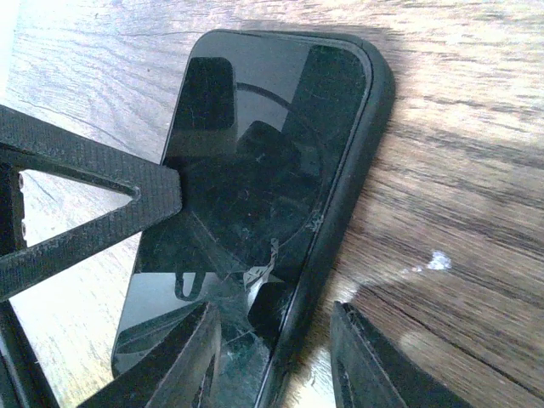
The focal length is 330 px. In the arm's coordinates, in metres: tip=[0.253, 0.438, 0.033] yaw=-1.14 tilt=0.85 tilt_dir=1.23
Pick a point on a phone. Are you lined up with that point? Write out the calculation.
Phone: pixel (282, 112)
Going straight down, the gripper lands at: (275, 323)
Error right in the picture ≈ 0.004 m
Error up in the picture ≈ 0.062 m
Picture right, in the arm's axes = (cos(yaw), sin(yaw)) = (cos(-1.14), sin(-1.14)) = (0.418, -0.909)
Picture up, in the arm's axes = (-sin(yaw), cos(yaw)) = (0.909, 0.418)
Move = error right · picture right + error up · picture up = 0.004 · (0.418, -0.909) + 0.062 · (0.909, 0.418) = (0.058, 0.022) m
New position = tip + move = (0.253, 0.438) + (0.058, 0.022) = (0.311, 0.460) m
Length of the move = √(0.058² + 0.022²) = 0.062 m
Lined up (within 0.02 m)? 0.062 ≥ 0.02, so no
